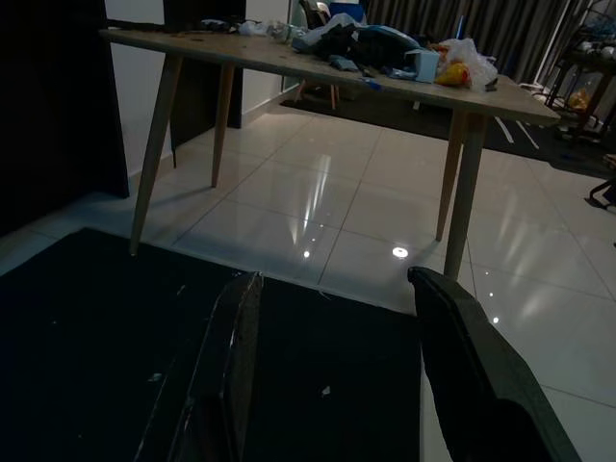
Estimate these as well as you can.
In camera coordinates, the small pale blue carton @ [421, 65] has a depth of 0.956 m.
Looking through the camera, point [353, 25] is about 1.034 m away.
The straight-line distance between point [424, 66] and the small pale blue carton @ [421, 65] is 0.010 m.
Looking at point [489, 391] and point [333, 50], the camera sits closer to point [489, 391].
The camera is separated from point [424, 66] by 0.954 m.
